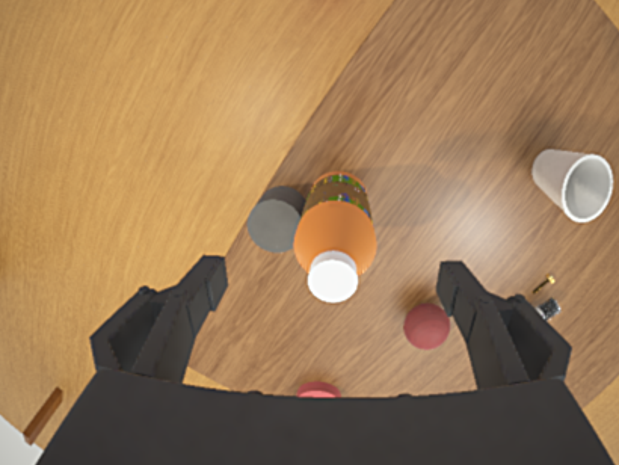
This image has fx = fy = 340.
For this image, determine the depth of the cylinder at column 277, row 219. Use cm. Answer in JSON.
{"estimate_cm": 32.4}

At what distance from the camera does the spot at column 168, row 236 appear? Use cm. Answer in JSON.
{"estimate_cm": 121.0}

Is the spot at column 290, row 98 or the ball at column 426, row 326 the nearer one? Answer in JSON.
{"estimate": "ball at column 426, row 326"}

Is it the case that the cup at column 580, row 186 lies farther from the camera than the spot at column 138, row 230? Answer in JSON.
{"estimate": false}

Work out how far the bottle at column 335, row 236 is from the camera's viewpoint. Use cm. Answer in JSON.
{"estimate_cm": 22.8}

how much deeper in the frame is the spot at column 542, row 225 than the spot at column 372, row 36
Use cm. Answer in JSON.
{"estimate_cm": 5.6}

